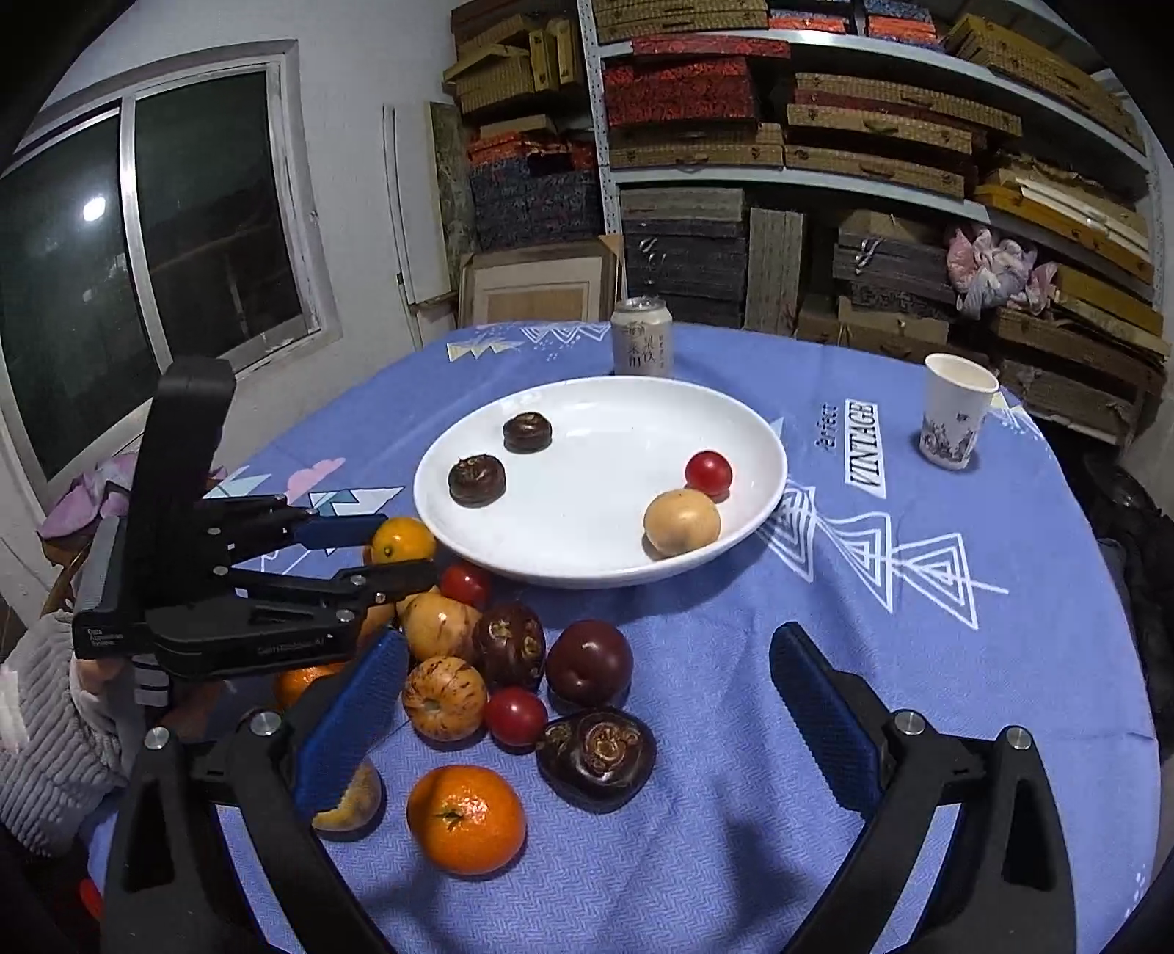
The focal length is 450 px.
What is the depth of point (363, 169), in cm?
108.5
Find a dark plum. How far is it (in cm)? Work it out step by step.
Position in the image: (588, 663)
Edges: (546, 669), (633, 660)
Apparent span = √((633 - 546)² + (669 - 660)²) = 87 px
Actual span ≈ 3.8 cm
Distance from the camera = focal length × actual span / apparent span = 450 × 3.8 / 87 = 19.7 cm
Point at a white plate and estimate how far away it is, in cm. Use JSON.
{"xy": [763, 456], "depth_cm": 30.4}
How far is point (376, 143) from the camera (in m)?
1.070
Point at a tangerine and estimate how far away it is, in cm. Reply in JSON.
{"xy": [465, 817], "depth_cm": 12.5}
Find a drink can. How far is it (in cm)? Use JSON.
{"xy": [642, 344], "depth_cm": 44.1}
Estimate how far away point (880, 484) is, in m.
0.304
